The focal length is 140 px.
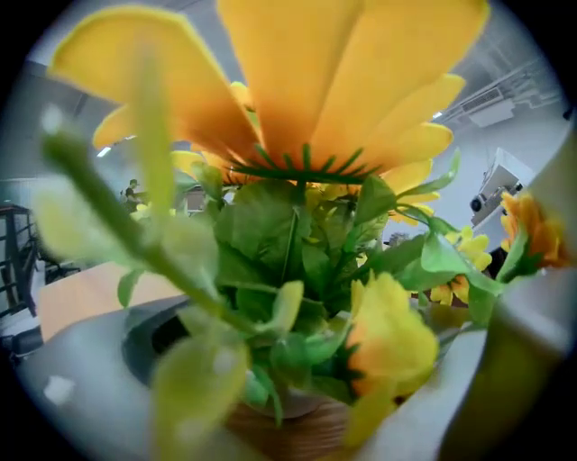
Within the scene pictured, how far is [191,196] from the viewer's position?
128.12 inches

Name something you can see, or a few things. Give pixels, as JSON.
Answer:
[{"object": "pot", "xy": [291, 408]}]
